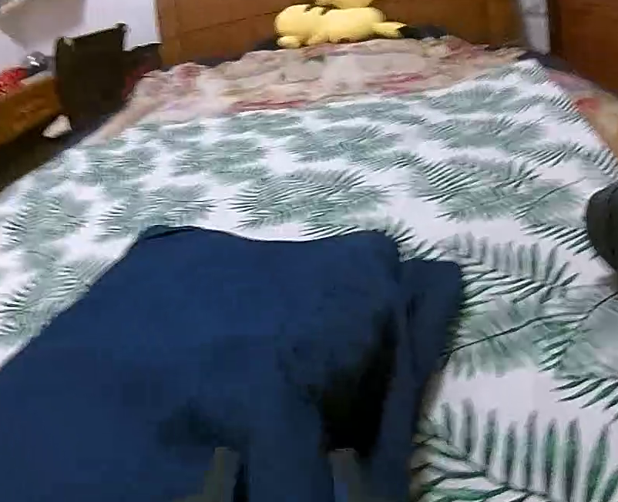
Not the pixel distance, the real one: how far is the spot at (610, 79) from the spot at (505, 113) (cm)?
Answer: about 62.5 cm
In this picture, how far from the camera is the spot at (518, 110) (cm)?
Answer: about 67.1 cm
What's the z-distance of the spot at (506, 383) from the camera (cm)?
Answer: about 24.7 cm
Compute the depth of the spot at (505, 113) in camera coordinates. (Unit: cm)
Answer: about 68.0 cm
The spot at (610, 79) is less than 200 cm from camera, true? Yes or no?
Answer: yes
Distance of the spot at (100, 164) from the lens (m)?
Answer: about 0.904 m
